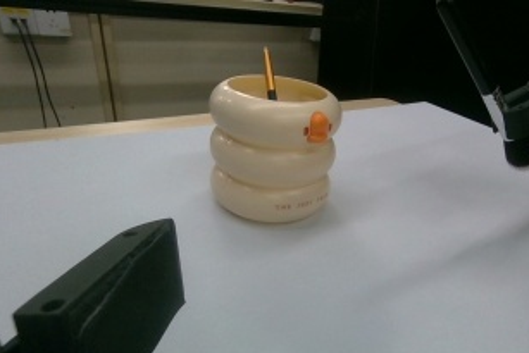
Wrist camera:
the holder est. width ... 96 mm
